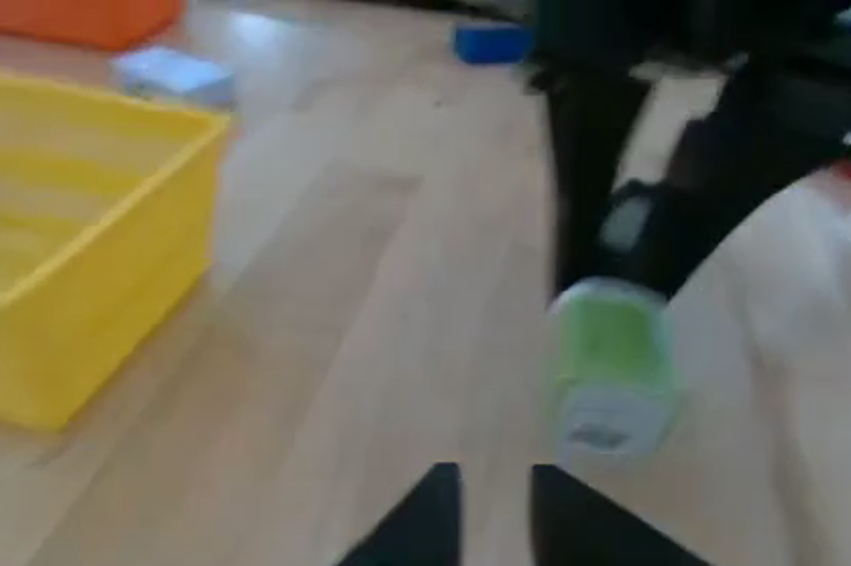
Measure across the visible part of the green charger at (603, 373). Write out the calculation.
Real span ≈ 2.9 cm
Edges: (555, 376), (673, 369)
Span in the image = √((673 − 555)² + (376 − 369)²) = 118 px
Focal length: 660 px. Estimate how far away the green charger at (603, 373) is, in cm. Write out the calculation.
Depth = focal length × real span / span in the image = 660 × 2.9 / 118 = 16.2 cm
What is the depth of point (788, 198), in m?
0.33
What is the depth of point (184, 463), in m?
0.18
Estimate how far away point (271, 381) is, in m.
0.21
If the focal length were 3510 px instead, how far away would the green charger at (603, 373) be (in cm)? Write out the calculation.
Depth = focal length × real span / span in the image = 3510 × 2.9 / 118 = 86.3 cm
